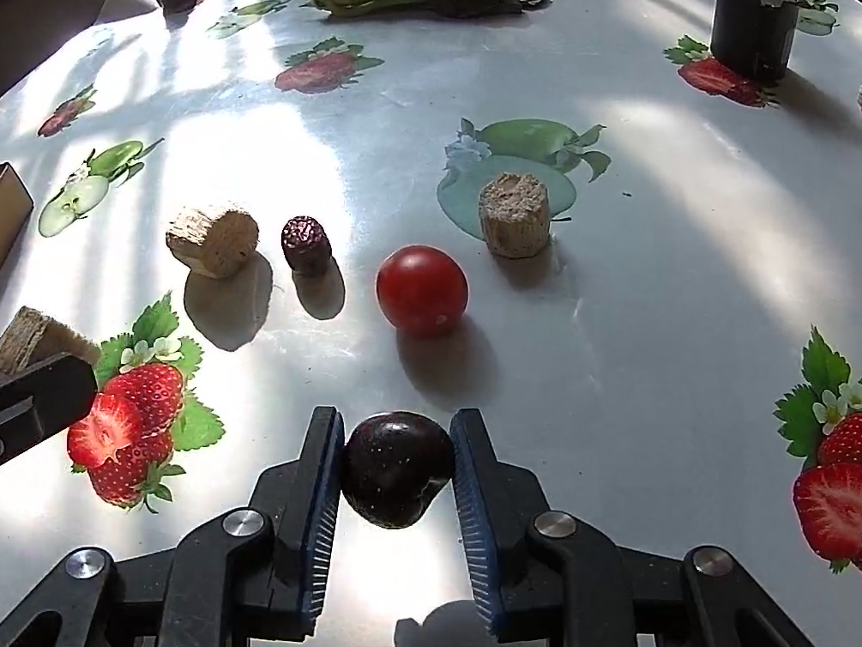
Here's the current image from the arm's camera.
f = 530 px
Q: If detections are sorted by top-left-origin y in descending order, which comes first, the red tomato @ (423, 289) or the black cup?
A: the red tomato
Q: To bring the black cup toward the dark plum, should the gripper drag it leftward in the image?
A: yes
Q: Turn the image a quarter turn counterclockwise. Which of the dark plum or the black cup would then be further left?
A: the black cup
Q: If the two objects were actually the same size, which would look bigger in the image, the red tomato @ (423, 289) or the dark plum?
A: the dark plum
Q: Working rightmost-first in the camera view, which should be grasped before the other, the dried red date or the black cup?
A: the black cup
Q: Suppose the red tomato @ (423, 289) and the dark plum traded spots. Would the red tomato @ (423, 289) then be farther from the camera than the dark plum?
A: no
